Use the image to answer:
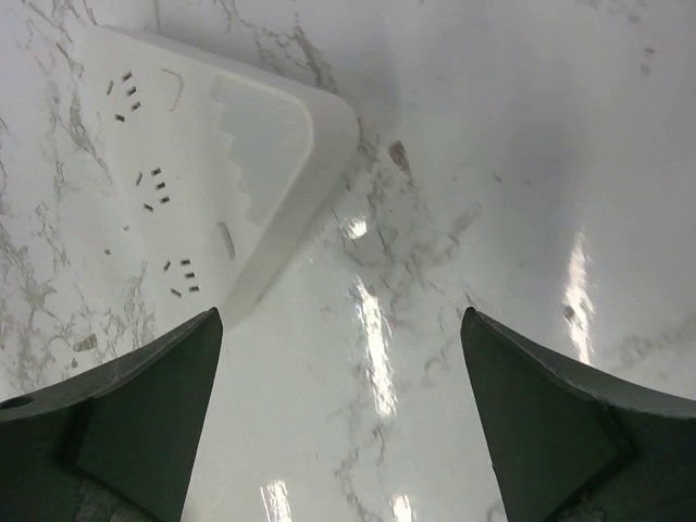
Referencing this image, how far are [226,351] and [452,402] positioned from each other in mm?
125

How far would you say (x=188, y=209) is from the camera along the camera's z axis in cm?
18.1

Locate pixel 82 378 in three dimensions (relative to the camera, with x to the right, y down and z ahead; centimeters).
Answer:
(-5.6, 2.5, 8.9)

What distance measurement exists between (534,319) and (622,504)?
0.389ft

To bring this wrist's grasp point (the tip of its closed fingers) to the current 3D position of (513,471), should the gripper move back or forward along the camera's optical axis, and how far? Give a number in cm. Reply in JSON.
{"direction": "back", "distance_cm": 4.4}

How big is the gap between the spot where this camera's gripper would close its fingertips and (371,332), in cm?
6.0

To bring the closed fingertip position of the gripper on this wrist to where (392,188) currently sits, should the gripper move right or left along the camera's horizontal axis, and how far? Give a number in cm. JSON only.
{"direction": "right", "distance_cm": 2.2}

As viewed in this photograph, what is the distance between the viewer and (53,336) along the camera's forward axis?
0.946 ft

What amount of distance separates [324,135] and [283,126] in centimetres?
1.5

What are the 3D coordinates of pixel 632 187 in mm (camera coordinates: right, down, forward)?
(107, -28, 157)

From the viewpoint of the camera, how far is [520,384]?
0.101 m

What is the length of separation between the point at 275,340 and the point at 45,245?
0.172 metres

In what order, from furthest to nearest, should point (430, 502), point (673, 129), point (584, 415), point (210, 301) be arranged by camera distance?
point (430, 502), point (210, 301), point (673, 129), point (584, 415)

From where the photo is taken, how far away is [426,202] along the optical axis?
18.4cm

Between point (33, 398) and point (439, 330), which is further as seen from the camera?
point (439, 330)

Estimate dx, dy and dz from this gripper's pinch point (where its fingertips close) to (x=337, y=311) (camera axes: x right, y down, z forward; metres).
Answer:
(-0.002, 0.004, 0.061)

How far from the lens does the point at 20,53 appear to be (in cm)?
24.5

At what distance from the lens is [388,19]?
0.174 meters

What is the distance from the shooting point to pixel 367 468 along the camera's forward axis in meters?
0.223

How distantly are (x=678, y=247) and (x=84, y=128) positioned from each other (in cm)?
29.4

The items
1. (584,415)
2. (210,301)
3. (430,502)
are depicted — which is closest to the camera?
(584,415)

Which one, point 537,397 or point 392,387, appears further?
point 392,387

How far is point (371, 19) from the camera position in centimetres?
17.6

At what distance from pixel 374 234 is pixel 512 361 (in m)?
0.102

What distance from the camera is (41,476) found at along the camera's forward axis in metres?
0.062

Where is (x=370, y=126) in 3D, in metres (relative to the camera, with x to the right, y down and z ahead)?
(0.011, -0.059, 0.185)

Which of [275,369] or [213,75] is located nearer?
[213,75]
